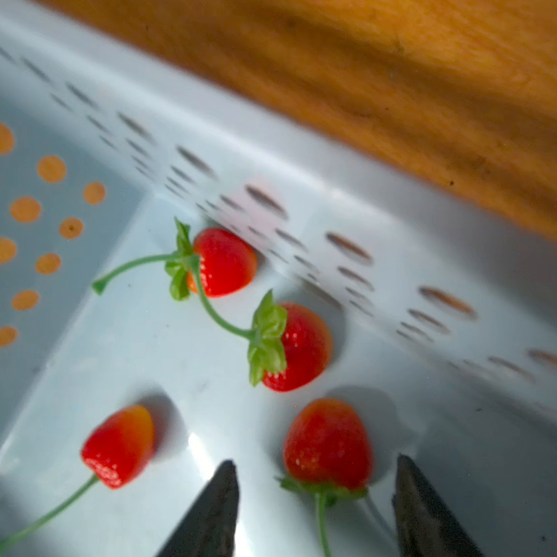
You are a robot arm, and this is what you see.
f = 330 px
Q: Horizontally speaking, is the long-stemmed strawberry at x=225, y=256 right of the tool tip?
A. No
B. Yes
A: A. No
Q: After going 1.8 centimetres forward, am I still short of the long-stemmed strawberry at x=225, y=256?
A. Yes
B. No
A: A. Yes
